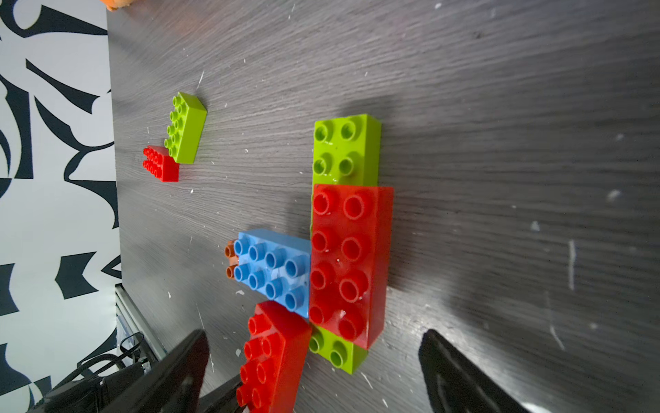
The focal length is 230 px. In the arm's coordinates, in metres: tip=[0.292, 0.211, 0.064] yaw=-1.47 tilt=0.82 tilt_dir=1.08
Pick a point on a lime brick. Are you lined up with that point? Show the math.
Lime brick: pixel (346, 150)
Going straight down, the gripper lands at: (332, 331)
Offset right in the picture ~ -0.003 m
Offset up in the picture ~ 0.076 m
Picture right, in the arm's axes = (cos(yaw), sin(yaw)) = (cos(-1.47), sin(-1.47)) = (0.101, -0.995)
Picture up, in the arm's axes = (-sin(yaw), cos(yaw)) = (0.995, 0.101)
Move = offset right * picture right + offset up * picture up = -0.003 * (0.101, -0.995) + 0.076 * (0.995, 0.101) = (0.075, 0.011) m
New position = tip + move = (0.292, 0.211) + (0.075, 0.011) = (0.367, 0.222) m
Distance to move = sqrt(0.075**2 + 0.011**2) = 0.076 m
Lined up (within 0.02 m)? 0.076 >= 0.02, so no
